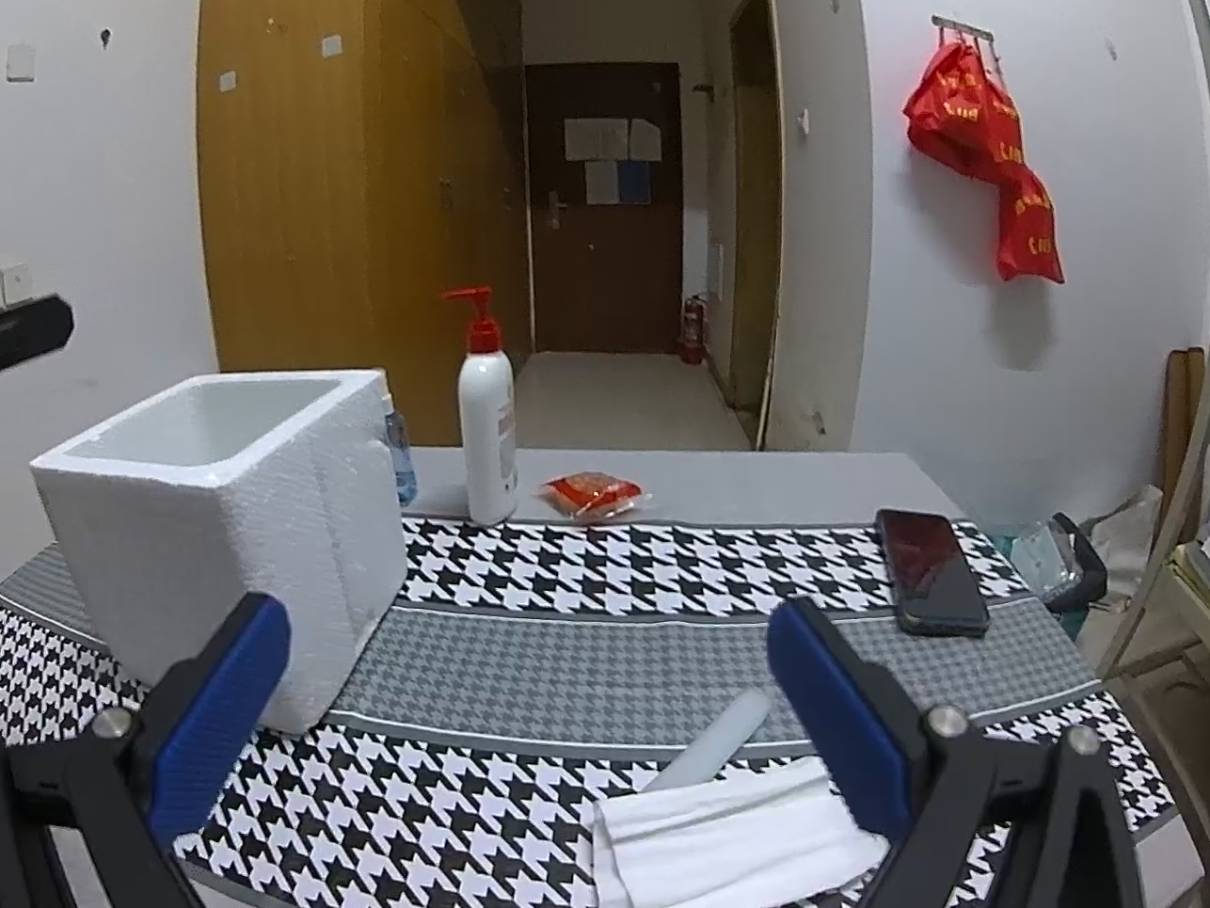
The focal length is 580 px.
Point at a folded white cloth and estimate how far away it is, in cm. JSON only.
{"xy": [724, 847], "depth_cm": 20.2}
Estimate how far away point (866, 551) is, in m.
0.417
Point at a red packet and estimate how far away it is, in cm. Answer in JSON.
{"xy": [593, 494], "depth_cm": 49.6}
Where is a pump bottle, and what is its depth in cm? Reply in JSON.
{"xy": [486, 433], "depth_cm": 46.8}
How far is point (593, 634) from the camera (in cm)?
36.2
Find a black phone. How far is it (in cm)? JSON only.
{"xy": [931, 569], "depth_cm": 36.3}
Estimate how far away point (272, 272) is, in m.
1.519
